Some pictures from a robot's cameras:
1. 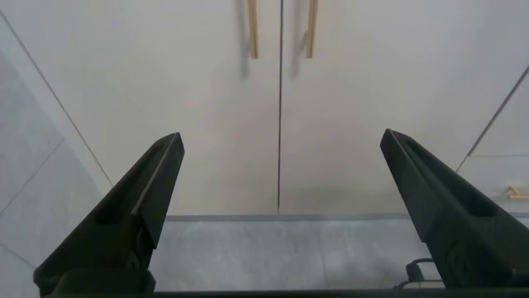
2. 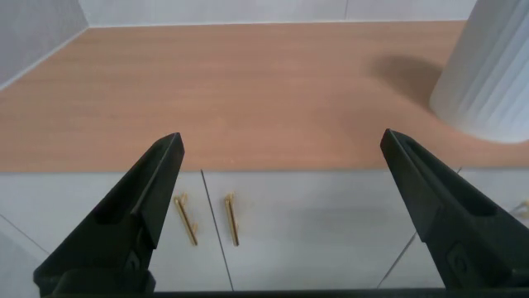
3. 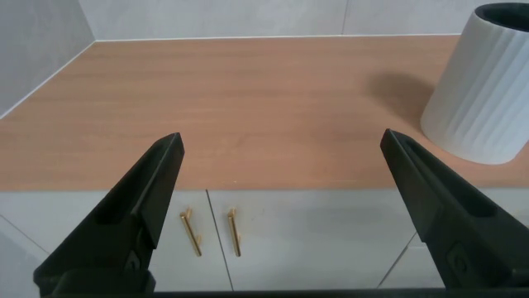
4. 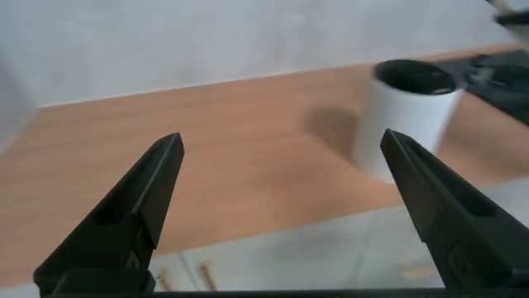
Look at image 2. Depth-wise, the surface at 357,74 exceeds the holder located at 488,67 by 21.1 cm.
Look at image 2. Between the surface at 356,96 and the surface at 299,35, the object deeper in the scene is the surface at 299,35.
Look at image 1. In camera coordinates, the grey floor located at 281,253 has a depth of 78.2 cm.
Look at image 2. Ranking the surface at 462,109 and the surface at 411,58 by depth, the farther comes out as the surface at 411,58.
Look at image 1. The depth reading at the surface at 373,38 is 39.1 cm.
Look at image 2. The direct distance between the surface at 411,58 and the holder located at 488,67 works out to 28.4 cm.
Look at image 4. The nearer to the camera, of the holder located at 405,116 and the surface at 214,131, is the holder located at 405,116.
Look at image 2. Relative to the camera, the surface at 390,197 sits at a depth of 42.1 cm.
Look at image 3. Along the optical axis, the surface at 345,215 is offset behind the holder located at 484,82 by 10.5 cm.
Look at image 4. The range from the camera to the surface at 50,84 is 79.1 cm.
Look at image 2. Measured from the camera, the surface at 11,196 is 42.4 cm away.
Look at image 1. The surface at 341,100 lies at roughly 46.9 cm from the camera.
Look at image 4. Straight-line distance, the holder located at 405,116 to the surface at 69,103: 92.1 cm.
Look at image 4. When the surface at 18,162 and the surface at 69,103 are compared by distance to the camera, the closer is the surface at 18,162.
